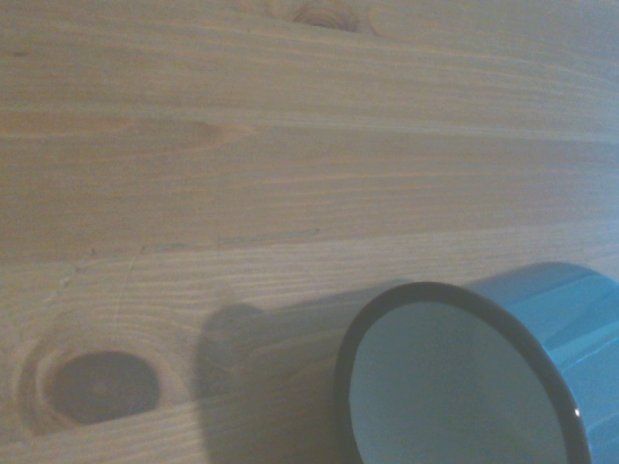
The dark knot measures 19 mm across.
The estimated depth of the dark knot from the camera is 196 mm.
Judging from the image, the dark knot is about 31 mm long.
